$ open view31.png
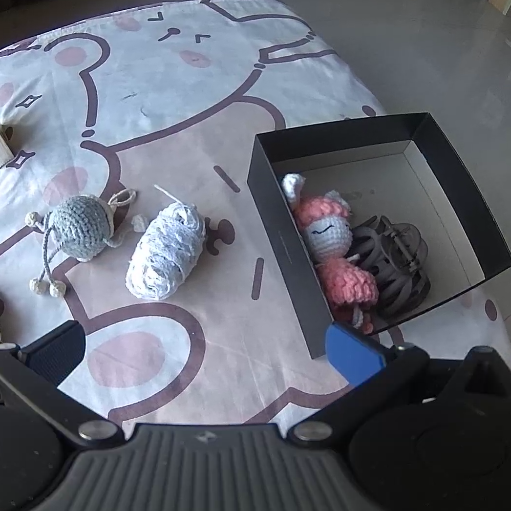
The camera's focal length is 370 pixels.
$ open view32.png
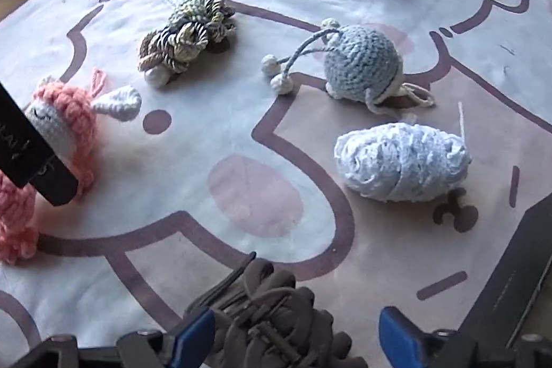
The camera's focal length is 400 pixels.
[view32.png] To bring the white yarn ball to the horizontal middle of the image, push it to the left.
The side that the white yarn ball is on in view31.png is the left.
